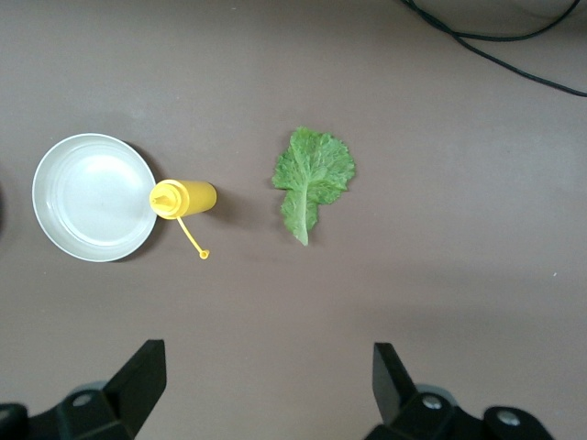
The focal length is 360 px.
### how much do i slide the jaws over and up or down so they're lined up on the lettuce leaf @ (312, 179)
(Unit: inches) Use signs: + is left and down.
(-2, -3)

### If the gripper moves 6.4 inches in the direction it points, is it still short of the lettuce leaf @ (312, 179), or not?
Yes

